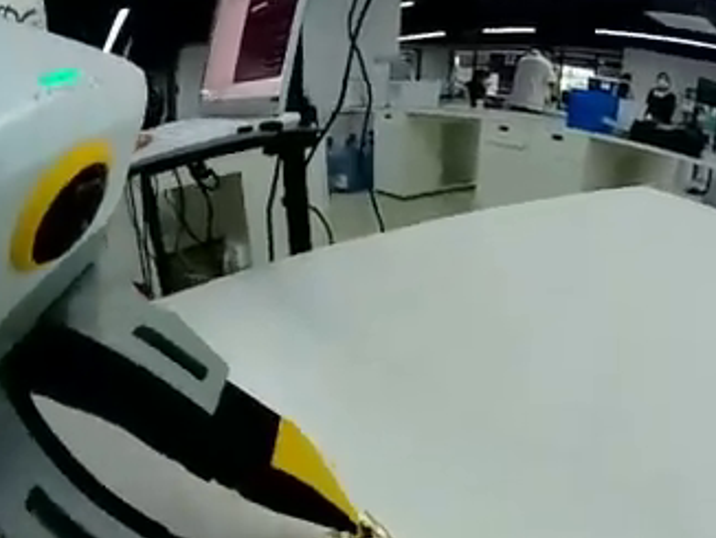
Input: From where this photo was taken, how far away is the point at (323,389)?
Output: Approximately 26.0 cm.
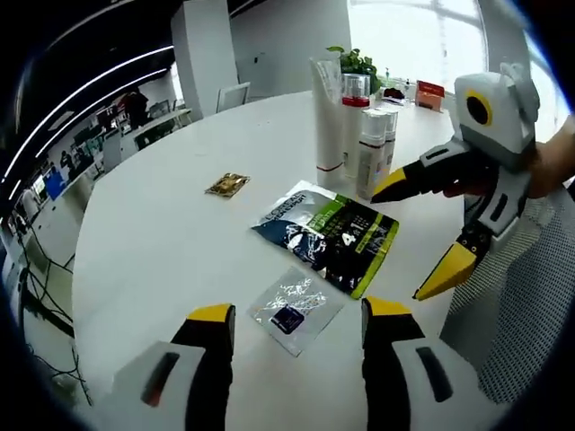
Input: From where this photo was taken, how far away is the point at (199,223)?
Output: Approximately 25.7 cm.
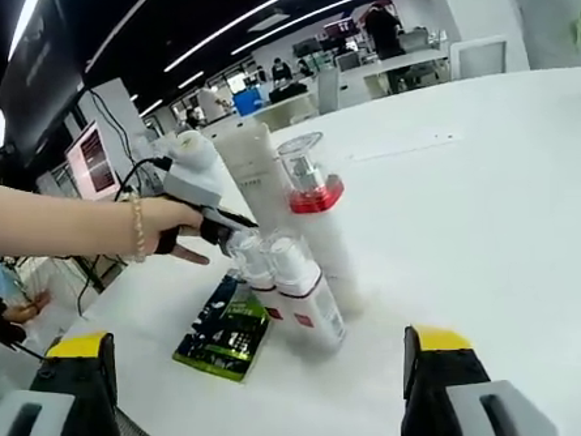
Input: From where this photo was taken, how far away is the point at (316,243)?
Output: Approximately 21.7 cm.
